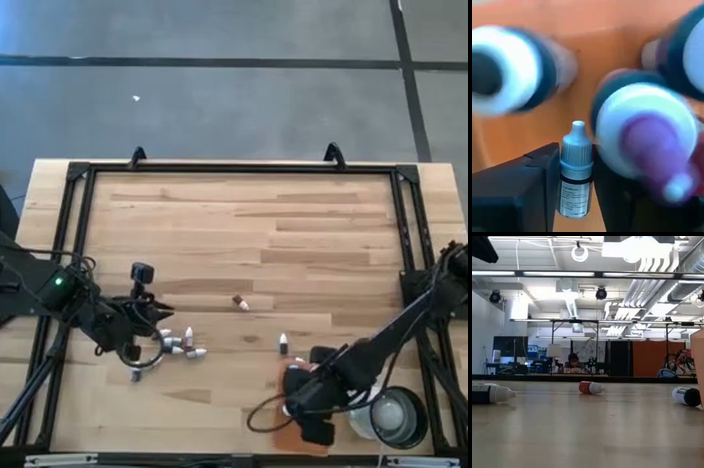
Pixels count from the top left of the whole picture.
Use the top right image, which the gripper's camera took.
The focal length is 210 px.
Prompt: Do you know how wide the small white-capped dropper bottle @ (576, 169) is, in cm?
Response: Just about 1.4 cm.

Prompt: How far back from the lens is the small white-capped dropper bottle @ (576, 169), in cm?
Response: It's roughly 9.2 cm from the lens.

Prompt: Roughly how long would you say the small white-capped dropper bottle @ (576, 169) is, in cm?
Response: around 4.6 cm

